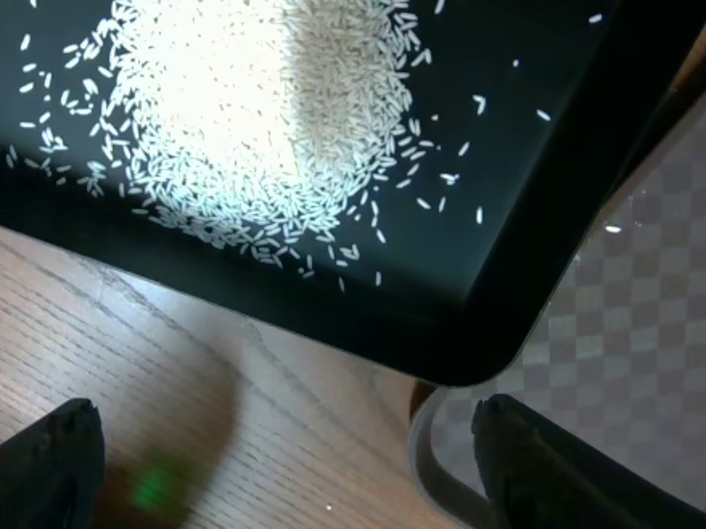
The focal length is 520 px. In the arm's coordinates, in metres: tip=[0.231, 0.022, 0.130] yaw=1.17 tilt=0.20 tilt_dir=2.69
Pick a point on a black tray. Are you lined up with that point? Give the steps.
Black tray: at (443, 325)
Going straight down, the gripper lands at: (278, 238)
Error right in the picture: about 0.075 m
Error up in the picture: about -0.040 m
Picture right, in the arm's axes = (cos(yaw), sin(yaw)) = (cos(1.17), sin(1.17)) = (0.390, 0.921)
Picture up, in the arm's axes = (-sin(yaw), cos(yaw)) = (-0.921, 0.390)
Move = error right * picture right + error up * picture up = 0.075 * (0.390, 0.921) + (-0.040) * (-0.921, 0.390) = (0.066, 0.053) m
New position = tip + move = (0.231, 0.022) + (0.066, 0.053) = (0.297, 0.075) m
Distance to move = sqrt(0.066^2 + 0.053^2) = 0.085 m
Lined up (within 0.02 m)? 0.085 >= 0.02, so no
